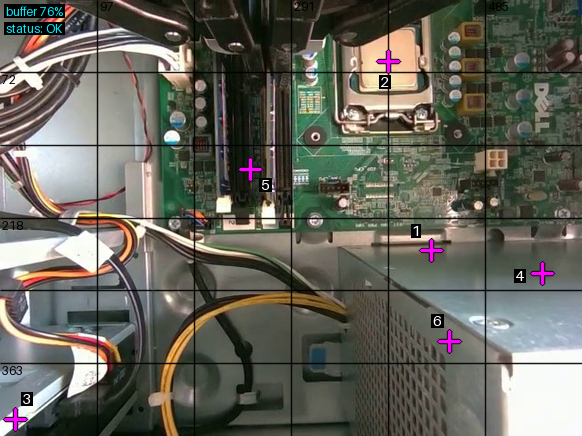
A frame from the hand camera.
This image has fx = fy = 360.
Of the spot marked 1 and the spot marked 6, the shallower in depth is the spot marked 6.
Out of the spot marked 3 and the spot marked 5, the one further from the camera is the spot marked 5.
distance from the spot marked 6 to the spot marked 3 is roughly 12 cm
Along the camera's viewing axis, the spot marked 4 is 11 cm out.
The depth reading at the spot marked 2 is 18 cm.
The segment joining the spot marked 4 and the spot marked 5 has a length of 13 cm.
